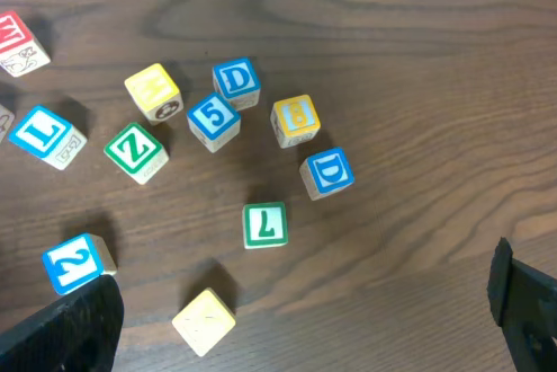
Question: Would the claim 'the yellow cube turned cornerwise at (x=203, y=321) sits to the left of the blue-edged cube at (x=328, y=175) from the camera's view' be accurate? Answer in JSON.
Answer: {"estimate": "yes"}

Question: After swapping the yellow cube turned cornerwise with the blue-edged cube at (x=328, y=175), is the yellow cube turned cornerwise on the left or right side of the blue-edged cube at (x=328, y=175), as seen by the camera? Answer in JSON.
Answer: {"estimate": "right"}

